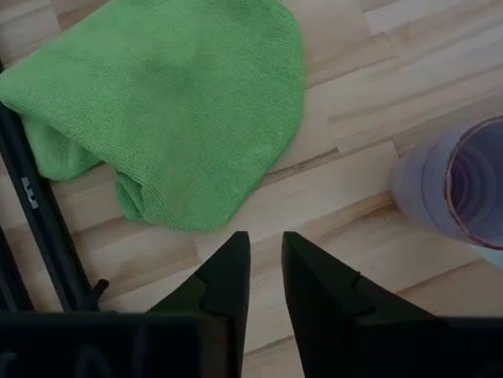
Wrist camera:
> Is the green cloth seen at [161, 90] on the left or right of the gripper as seen in the photo?
I'm going with left.
> from the fingertips, is the translucent purple mug seen at [482, 179] under 5 inches away
Nope
> Moving forward 10 inches along where it's aimed, does the hand stay short of the green cloth seen at [161, 90]?
Nope
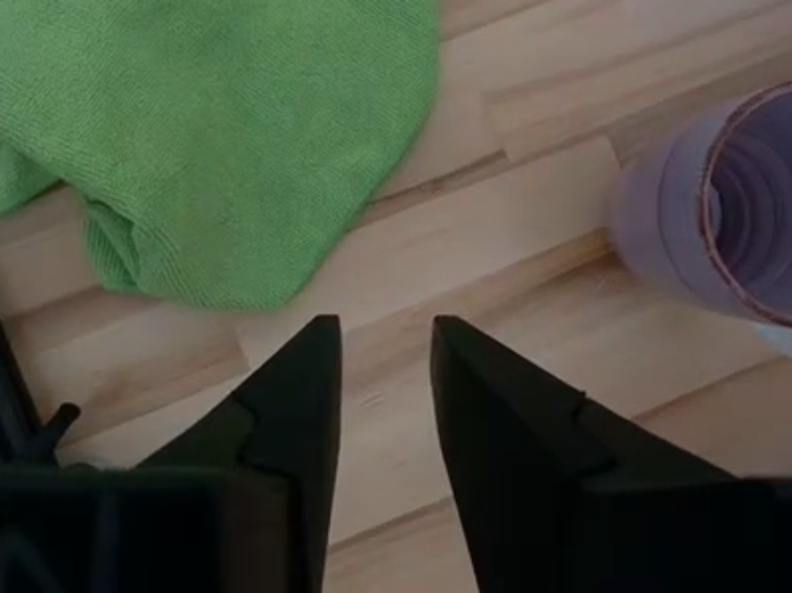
> Is the purple mug seen at [781, 205] on the left or right of the gripper as seen in the photo?
I'm going with right.
> from the fingertips, is the green cloth seen at [166, 54] under 20 inches away
Yep
> Moving forward 10 inches along where it's aimed, does the hand stay short of the purple mug seen at [781, 205]?
Nope
